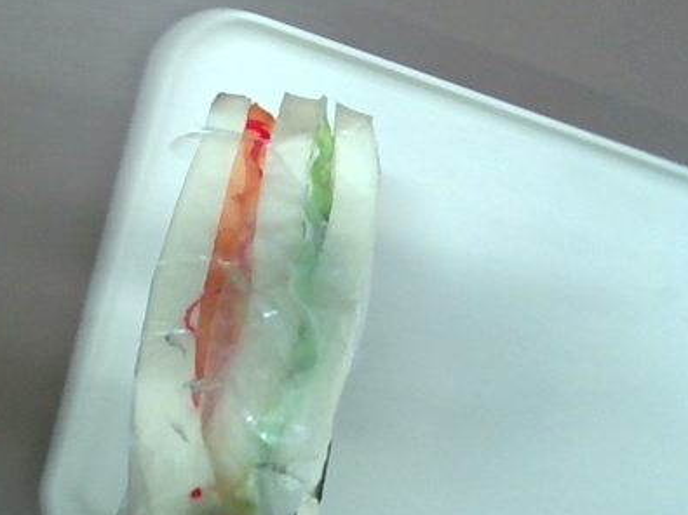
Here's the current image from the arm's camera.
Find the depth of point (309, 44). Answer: 29.2 centimetres.
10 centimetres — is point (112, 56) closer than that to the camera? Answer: No.
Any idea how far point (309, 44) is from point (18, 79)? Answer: 12.5 centimetres.
